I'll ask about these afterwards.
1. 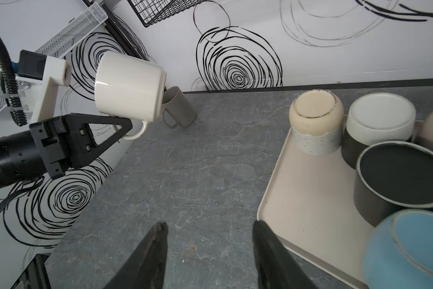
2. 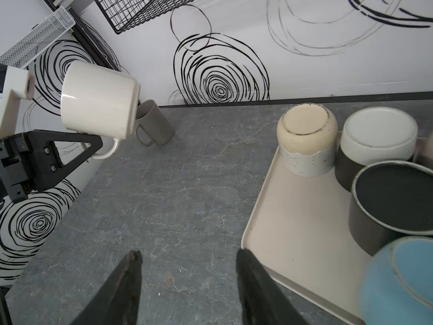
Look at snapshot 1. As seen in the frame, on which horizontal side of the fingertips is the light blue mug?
right
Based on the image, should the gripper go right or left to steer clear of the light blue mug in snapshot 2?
left
